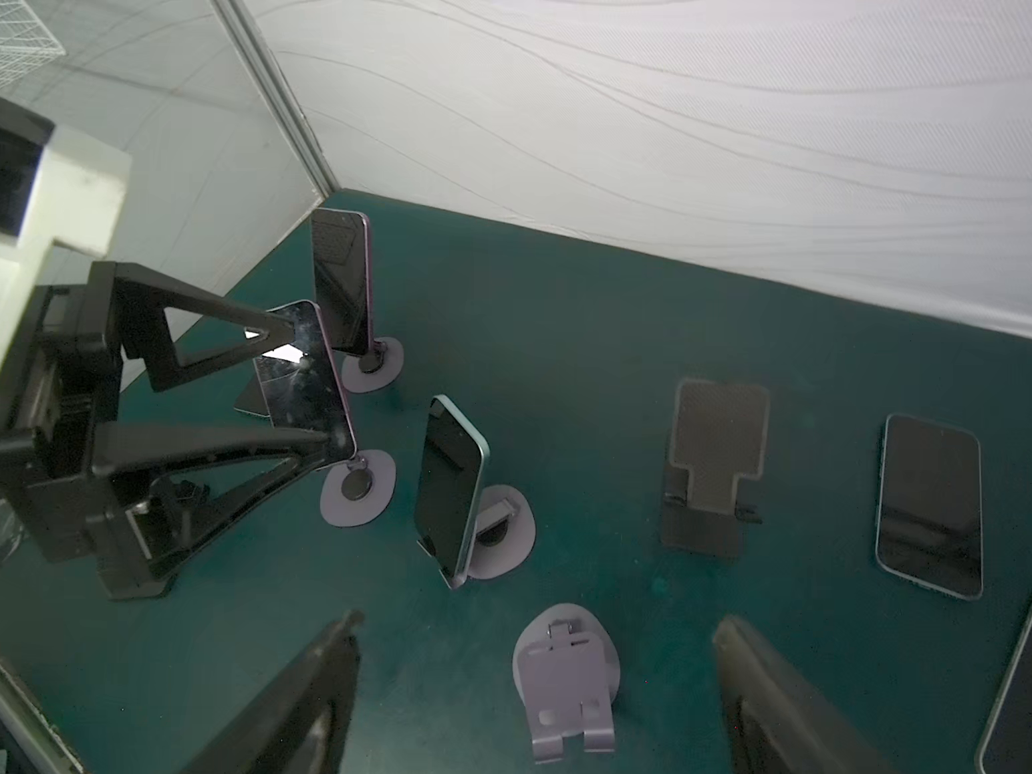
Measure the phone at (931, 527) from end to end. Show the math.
True size ≈ 14.5 cm
Edges: (927, 587), (938, 423)
Apparent size = √((938 - 927)² + (587 - 423)²) = 164 px
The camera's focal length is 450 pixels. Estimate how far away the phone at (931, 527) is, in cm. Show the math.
Distance from the camera = focal length × true size / apparent size = 450 × 14.5 / 164 = 39.8 cm
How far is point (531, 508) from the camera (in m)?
0.446
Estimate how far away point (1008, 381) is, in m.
0.442
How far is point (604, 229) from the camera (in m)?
0.645
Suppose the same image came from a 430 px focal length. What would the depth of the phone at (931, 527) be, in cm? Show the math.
Distance from the camera = focal length × true size / apparent size = 430 × 14.5 / 164 = 38.0 cm
